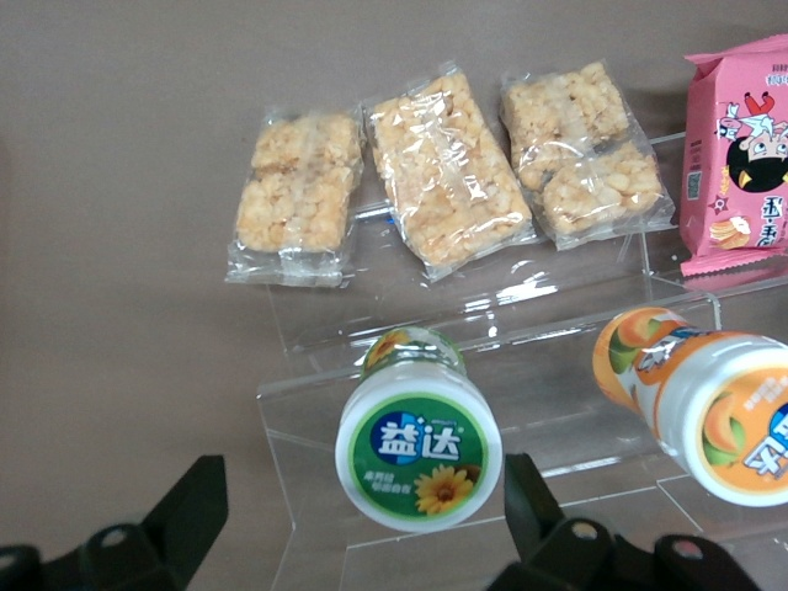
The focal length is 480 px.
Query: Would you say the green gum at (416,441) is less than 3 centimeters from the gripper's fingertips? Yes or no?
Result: Yes.
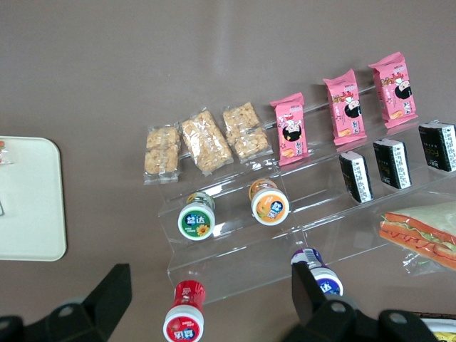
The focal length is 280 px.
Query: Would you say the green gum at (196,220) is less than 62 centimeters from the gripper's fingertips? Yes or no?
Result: Yes.
